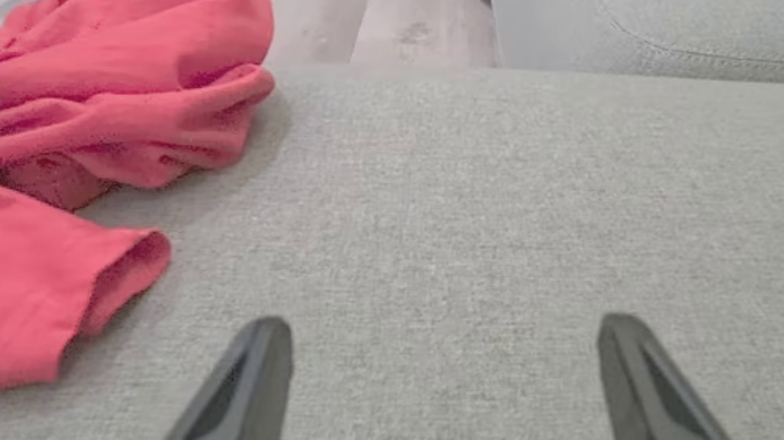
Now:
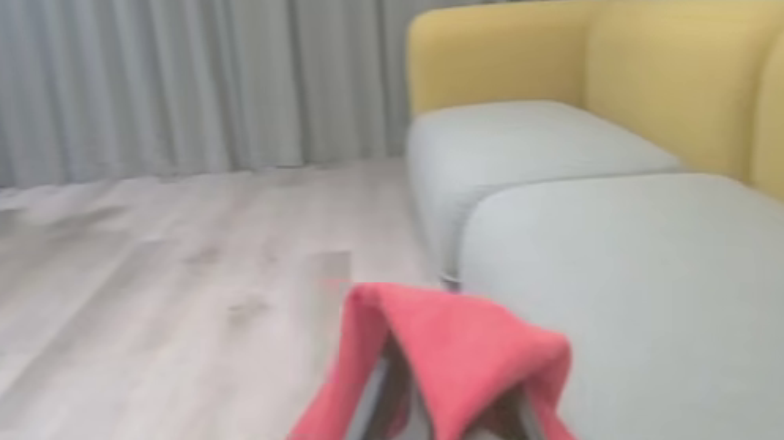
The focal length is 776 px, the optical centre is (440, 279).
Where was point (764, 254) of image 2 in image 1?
out of view
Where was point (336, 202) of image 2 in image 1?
out of view
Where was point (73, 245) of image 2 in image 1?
out of view
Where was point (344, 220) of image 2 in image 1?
out of view
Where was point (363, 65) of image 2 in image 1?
out of view
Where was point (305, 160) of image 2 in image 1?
out of view
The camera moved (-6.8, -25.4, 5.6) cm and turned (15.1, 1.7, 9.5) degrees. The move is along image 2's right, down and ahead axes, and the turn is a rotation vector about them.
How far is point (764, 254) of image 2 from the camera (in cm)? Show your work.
Same point in image 1: out of view, so can't triangulate
Depth ~ 105.7 cm
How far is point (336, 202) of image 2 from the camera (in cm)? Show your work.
Same point in image 1: out of view, so can't triangulate
Depth ~ 295.0 cm
